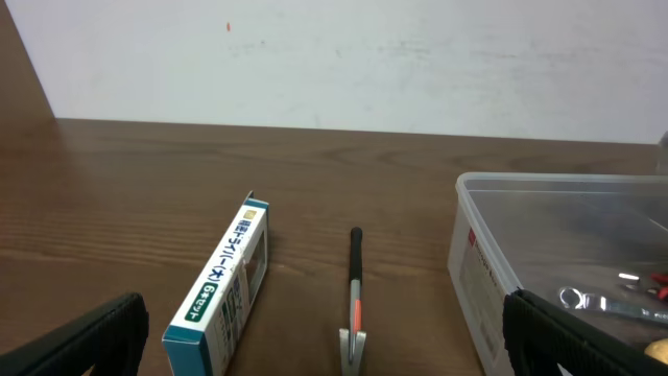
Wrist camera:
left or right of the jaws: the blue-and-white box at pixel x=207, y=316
left
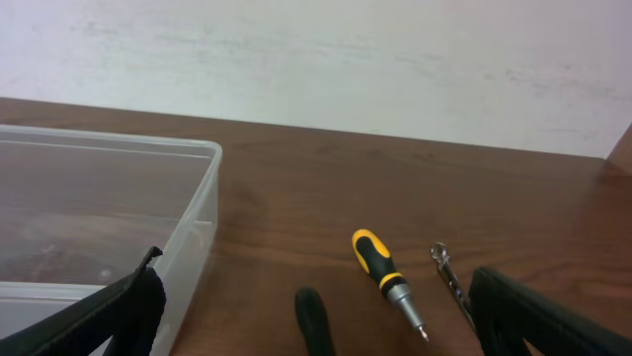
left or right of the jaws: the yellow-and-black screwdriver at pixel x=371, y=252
right
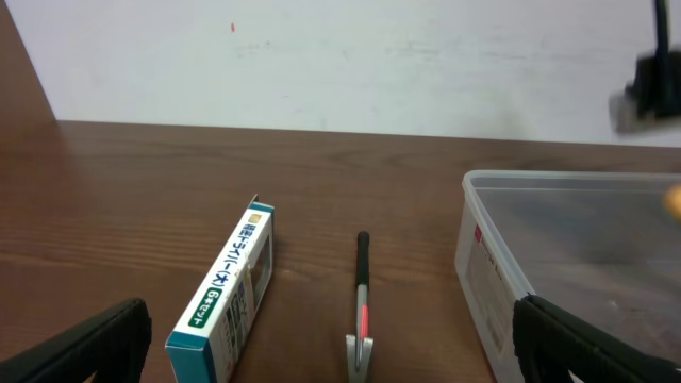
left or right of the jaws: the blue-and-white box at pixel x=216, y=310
left
